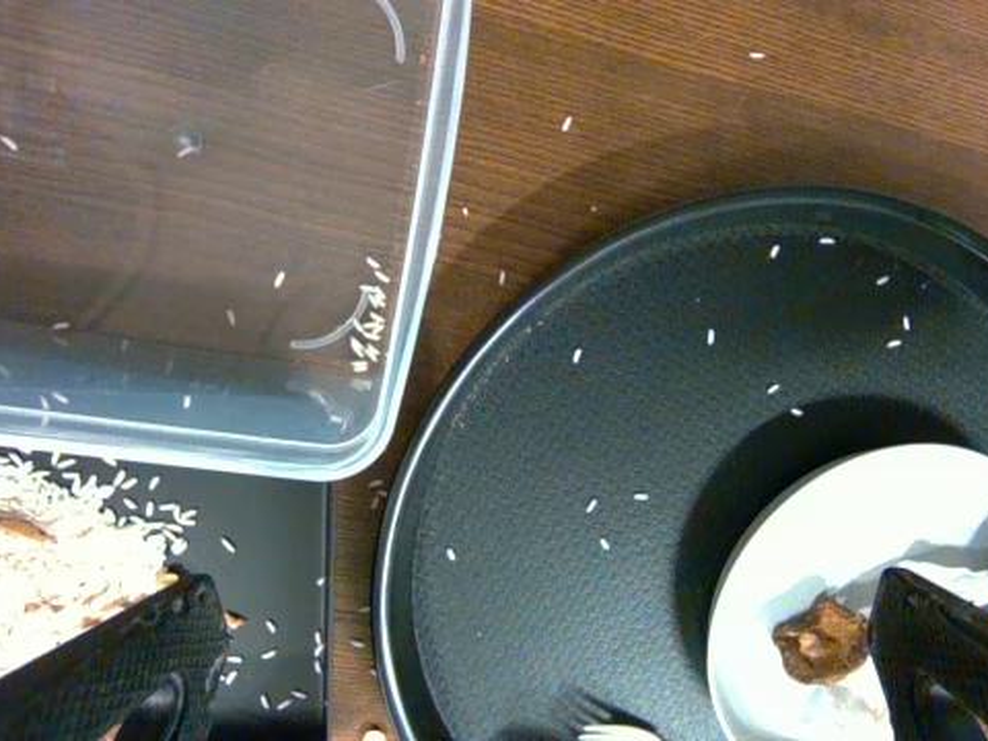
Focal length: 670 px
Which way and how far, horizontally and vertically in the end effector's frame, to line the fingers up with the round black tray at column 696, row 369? Right by 0.06m; down by 0.06m.
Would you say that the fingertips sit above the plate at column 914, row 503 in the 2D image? No.
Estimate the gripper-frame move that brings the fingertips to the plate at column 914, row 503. Right by 0.18m; down by 0.13m; forward by 0.19m.
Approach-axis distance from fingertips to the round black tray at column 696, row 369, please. About 0.20m.
